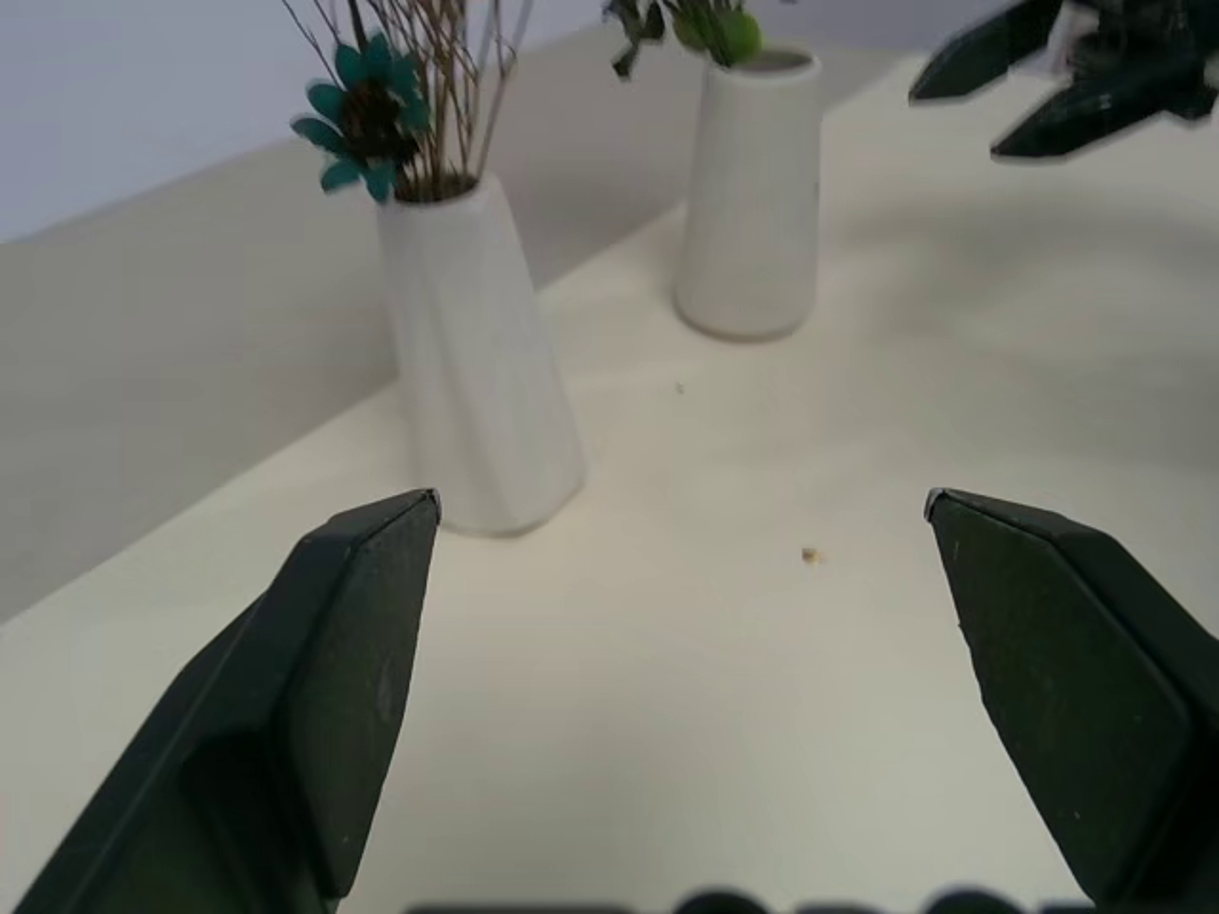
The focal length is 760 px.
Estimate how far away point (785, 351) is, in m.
0.41
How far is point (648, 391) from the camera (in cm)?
39.3
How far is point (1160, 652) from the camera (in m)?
0.06
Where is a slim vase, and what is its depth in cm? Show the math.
Location: (492, 438)
Edge pixels: (401, 384), (549, 341)
Size in pixels = sqrt((549 - 401)^2 + (384 - 341)^2) = 154 px
Physical size ≈ 6.0 cm
Distance from the camera = focal length * physical size / size in pixels = 760 * 6.0 / 154 = 29.6 cm
